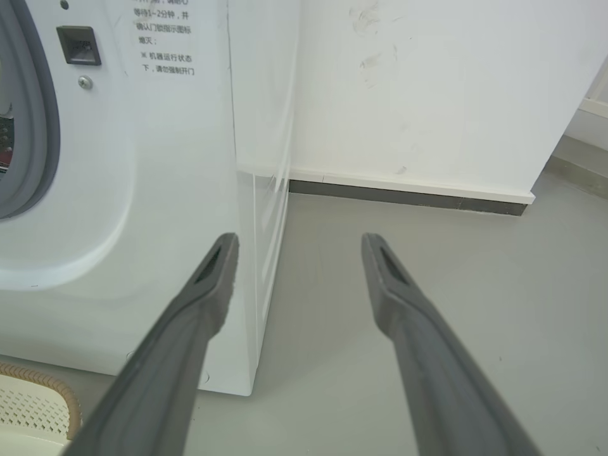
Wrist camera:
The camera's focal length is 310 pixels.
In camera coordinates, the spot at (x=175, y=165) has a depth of 0.210 metres.
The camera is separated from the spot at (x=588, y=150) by 1.189 metres.
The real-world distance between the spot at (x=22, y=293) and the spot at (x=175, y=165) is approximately 0.283 metres.
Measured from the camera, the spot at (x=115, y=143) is 0.222 metres away.
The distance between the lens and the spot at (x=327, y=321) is 0.608 metres.
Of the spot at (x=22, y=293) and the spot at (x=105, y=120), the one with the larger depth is the spot at (x=22, y=293).
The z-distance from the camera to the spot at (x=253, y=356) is 0.418 metres.
